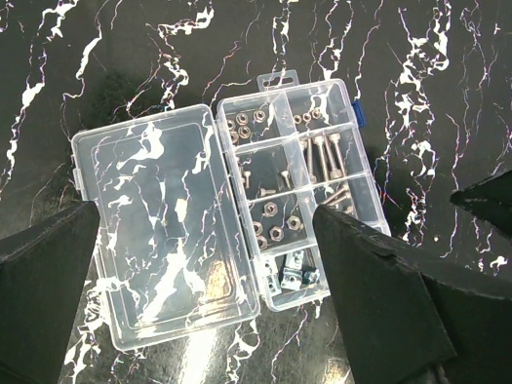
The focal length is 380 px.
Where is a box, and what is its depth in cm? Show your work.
Pixel: (182, 182)
Edges: (197, 105), (258, 312)
Size in the image = √((258 - 197)² + (312 - 105)²) = 216 px
Physical size ≈ 21.2 cm
Distance = focal length · physical size / size in the image = 380 · 21.2 / 216 = 37.3 cm
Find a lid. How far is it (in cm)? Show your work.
Pixel: (174, 264)
Edges: (138, 119), (189, 332)
Size in the image = √((189 - 138)² + (332 - 119)²) = 219 px
Physical size ≈ 21.0 cm
Distance = focal length · physical size / size in the image = 380 · 21.0 / 219 = 36.4 cm
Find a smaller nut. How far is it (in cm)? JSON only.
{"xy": [275, 231], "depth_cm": 38.1}
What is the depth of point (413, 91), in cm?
43.7
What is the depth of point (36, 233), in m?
0.11
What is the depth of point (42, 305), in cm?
10.1
